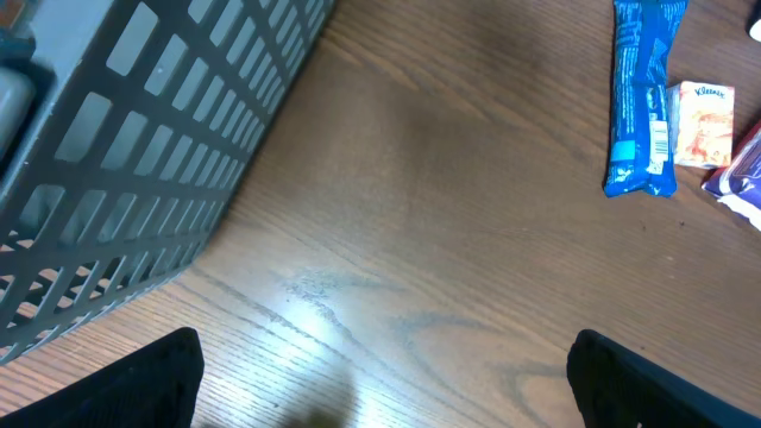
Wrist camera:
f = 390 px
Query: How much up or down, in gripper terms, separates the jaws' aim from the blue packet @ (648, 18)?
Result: Up 8.0 cm.
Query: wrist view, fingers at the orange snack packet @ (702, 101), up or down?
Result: Up.
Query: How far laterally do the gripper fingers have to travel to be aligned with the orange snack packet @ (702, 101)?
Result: Right 29.4 cm.
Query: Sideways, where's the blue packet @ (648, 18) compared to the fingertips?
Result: Right 24.9 cm.
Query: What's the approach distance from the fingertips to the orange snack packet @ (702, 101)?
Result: 29.2 cm.
